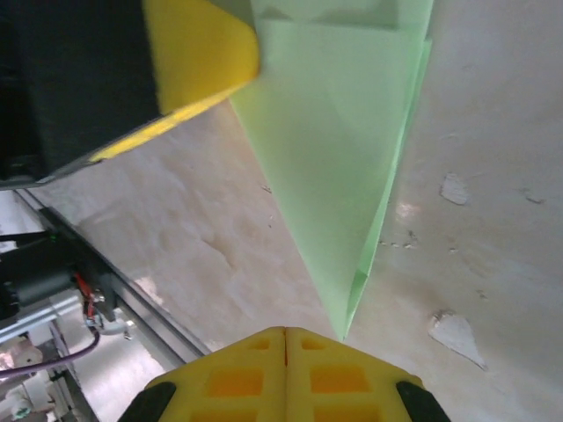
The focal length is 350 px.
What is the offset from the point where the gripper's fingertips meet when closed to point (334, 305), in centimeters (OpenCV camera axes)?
(1.9, -0.2, 3.5)

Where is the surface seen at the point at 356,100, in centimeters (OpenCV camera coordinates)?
(2.1, -3.2, 9.6)

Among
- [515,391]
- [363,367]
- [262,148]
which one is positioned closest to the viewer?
[363,367]

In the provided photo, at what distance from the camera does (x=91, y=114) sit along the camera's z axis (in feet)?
0.292

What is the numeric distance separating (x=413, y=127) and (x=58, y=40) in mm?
90

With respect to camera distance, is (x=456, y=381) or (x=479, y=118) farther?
(x=456, y=381)

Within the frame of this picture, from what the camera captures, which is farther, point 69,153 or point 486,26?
point 69,153

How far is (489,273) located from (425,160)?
0.107 feet

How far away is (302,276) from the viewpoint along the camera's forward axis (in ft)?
0.445

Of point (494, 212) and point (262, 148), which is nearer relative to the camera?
point (494, 212)

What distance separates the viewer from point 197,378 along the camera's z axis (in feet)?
0.215

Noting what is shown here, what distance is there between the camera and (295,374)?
0.219ft

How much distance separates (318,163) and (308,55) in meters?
0.033

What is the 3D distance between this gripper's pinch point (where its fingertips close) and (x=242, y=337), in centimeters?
9.9

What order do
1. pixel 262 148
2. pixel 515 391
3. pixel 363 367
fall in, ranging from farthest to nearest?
pixel 262 148 > pixel 515 391 > pixel 363 367

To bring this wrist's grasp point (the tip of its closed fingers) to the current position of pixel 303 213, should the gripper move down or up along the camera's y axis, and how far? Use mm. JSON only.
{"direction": "up", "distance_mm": 36}

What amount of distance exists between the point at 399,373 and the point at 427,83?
0.213ft

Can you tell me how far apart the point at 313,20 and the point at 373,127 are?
35 mm

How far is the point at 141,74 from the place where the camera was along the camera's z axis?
88 millimetres

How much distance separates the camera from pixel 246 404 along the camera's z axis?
5.8 cm

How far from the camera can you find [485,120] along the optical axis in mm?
76

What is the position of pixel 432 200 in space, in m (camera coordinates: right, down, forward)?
(0.039, -0.004, 0.090)

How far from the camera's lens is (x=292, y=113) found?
0.113m

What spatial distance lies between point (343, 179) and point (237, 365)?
63 millimetres

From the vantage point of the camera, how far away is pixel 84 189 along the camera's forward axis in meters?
0.303

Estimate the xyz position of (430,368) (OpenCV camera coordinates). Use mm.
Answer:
(47, 48, 108)

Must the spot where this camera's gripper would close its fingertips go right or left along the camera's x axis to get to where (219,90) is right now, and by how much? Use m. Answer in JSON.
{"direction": "left", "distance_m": 0.019}
